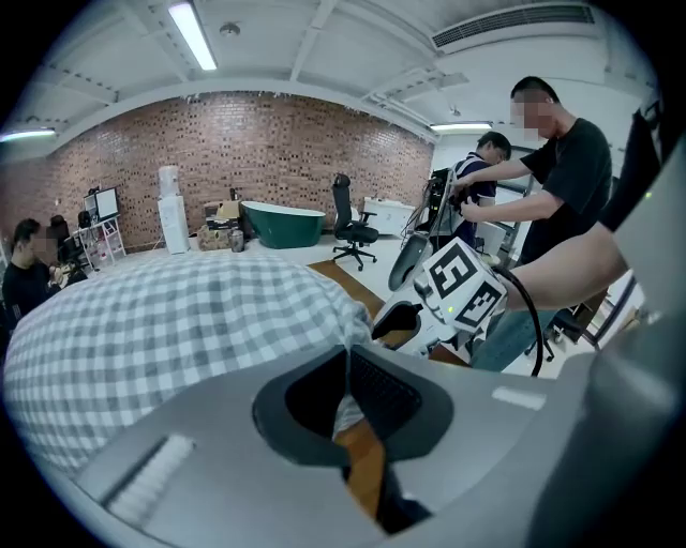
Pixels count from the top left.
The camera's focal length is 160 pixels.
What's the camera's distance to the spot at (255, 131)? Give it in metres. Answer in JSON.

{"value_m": 1.85}

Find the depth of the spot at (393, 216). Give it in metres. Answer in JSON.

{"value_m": 3.25}

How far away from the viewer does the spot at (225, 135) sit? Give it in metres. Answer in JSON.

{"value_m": 1.67}

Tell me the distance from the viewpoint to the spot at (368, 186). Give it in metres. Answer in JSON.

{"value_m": 3.12}

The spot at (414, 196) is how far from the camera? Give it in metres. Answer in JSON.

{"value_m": 3.80}

